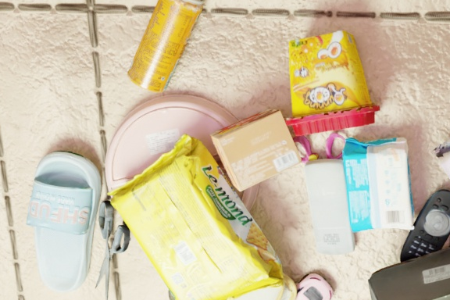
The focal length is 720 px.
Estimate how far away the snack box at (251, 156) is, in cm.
97.6
